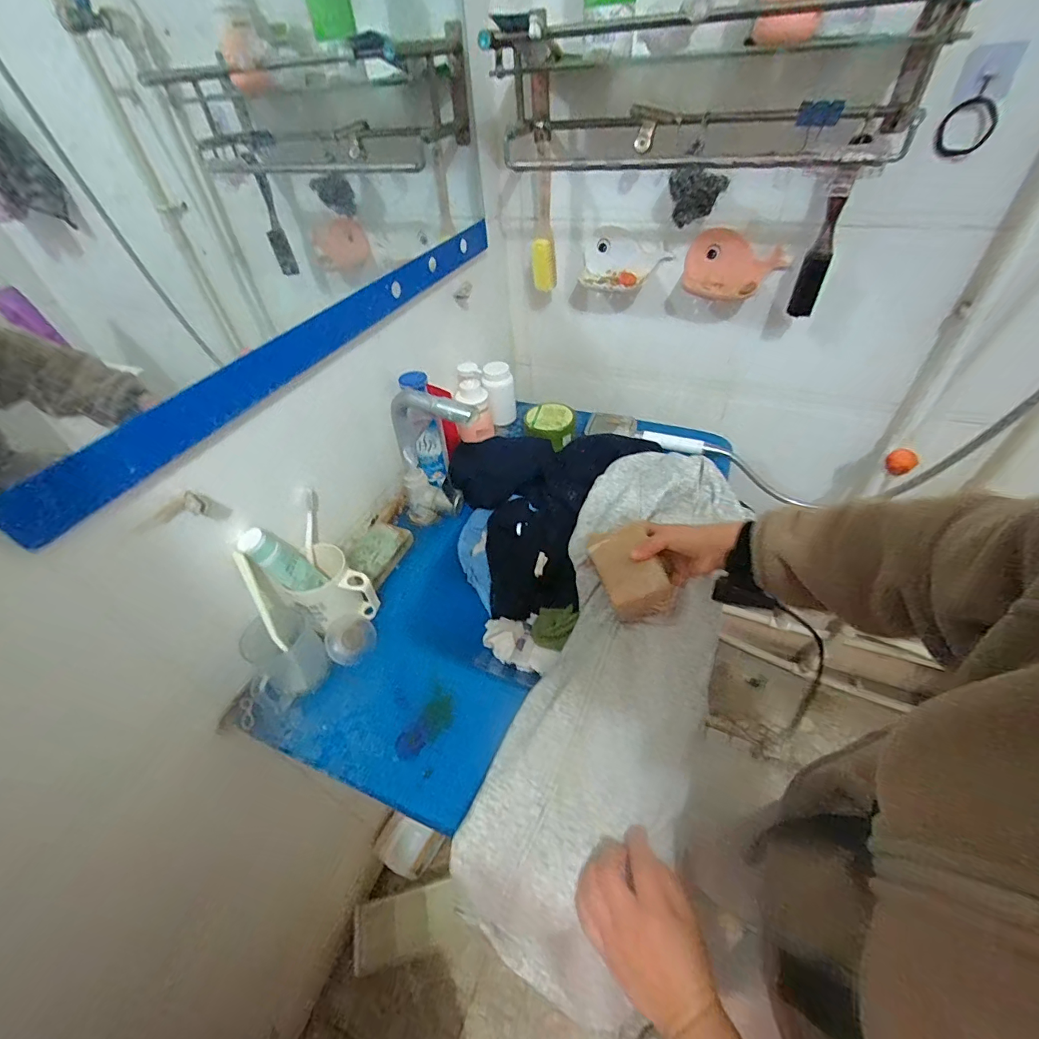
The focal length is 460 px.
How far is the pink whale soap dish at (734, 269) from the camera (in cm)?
78.5
